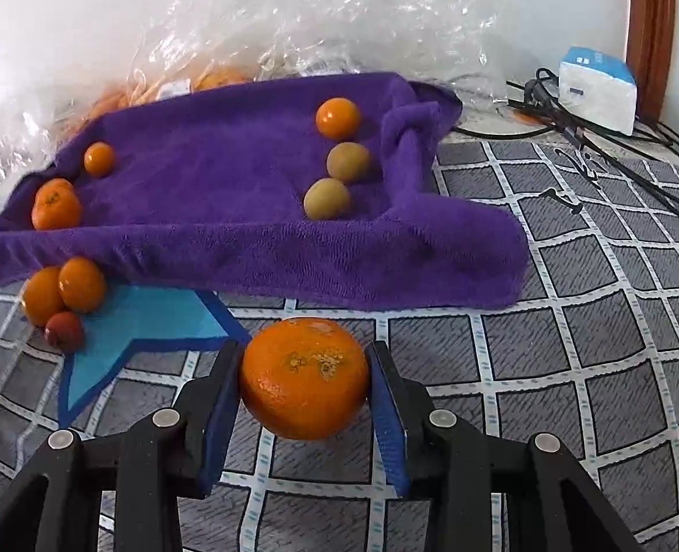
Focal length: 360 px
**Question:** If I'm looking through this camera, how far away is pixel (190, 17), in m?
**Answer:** 0.316 m, roughly.

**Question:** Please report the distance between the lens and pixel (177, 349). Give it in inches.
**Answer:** Approximately 6.1 in.

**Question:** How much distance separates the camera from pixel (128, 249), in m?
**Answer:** 0.163 m, roughly.

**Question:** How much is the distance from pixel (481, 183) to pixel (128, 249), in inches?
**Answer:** About 8.4 in.

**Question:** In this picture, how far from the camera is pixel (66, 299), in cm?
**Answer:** Its depth is about 15.8 cm.

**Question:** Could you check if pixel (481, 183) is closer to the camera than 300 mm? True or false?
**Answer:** true

